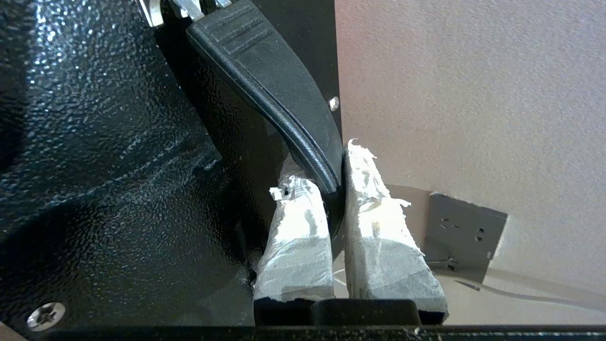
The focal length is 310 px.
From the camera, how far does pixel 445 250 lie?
465 mm

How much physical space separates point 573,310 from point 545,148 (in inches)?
9.75

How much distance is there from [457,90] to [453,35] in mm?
57

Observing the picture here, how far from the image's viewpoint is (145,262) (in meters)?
0.11

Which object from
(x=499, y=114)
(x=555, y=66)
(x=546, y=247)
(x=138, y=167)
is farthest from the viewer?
(x=546, y=247)

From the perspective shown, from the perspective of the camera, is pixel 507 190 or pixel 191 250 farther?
pixel 507 190

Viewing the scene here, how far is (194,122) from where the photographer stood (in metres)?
0.11

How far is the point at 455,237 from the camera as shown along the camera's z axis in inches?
17.20

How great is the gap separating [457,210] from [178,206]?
387 millimetres

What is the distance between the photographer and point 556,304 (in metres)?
0.40

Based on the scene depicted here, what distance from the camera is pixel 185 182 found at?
117mm

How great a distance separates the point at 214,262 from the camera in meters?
0.14

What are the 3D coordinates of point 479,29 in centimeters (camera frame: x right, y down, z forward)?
(15.8, -12.9, 27.2)

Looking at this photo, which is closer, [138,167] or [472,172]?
[138,167]

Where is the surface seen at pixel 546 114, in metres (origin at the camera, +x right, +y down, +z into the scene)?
(0.226, -0.054, 0.281)

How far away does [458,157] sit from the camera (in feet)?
1.18

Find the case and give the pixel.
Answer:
(119, 142)

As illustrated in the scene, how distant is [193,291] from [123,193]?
0.179 feet
